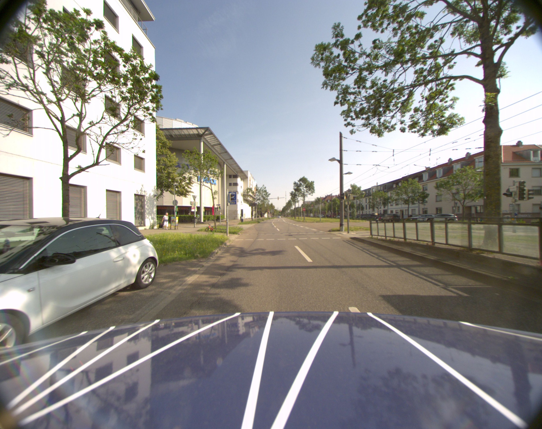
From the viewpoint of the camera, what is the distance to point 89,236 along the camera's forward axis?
3000mm

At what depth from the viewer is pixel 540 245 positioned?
372 cm

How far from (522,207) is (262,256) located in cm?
4921

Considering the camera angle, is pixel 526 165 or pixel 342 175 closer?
pixel 342 175

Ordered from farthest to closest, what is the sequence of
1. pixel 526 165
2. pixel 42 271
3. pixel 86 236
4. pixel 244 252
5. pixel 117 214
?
pixel 526 165
pixel 117 214
pixel 244 252
pixel 86 236
pixel 42 271

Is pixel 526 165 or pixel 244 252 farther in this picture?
pixel 526 165

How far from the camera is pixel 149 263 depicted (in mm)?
4094

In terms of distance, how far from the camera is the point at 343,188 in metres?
16.1

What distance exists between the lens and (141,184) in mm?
17401

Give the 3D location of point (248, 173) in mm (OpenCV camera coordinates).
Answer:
(-9757, -17710, 79227)

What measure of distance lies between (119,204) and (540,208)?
52.5 m

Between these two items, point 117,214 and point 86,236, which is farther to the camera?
point 117,214

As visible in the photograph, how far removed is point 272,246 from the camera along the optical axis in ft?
32.8

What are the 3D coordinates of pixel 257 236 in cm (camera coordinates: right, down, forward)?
(-125, 162, 1584)

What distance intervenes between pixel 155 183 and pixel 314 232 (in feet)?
54.6

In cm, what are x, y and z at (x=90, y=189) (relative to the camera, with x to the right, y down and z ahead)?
(-1212, -178, 1267)

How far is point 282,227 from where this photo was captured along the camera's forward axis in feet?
85.9

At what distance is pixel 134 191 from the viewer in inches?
650

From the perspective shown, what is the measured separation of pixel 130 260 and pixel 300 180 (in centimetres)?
4092

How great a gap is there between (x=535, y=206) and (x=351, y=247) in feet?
154

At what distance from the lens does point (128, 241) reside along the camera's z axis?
375 cm

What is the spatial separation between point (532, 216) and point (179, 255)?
53.6 m

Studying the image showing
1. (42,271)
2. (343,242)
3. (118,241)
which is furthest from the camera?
(343,242)
